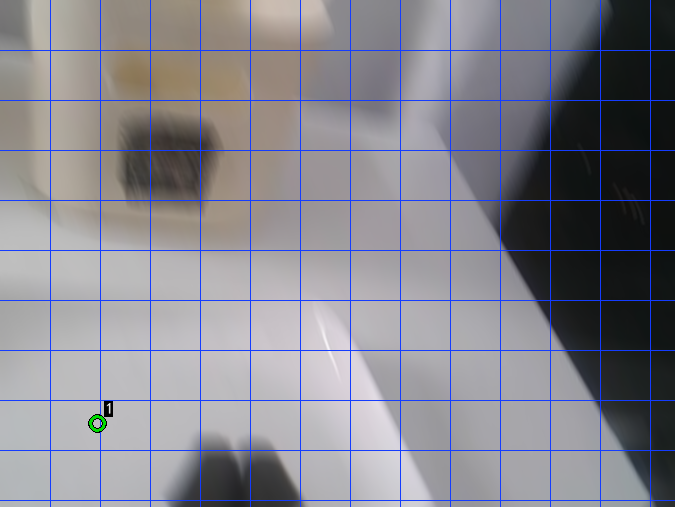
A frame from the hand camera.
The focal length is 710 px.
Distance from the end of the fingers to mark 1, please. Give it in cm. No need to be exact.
23
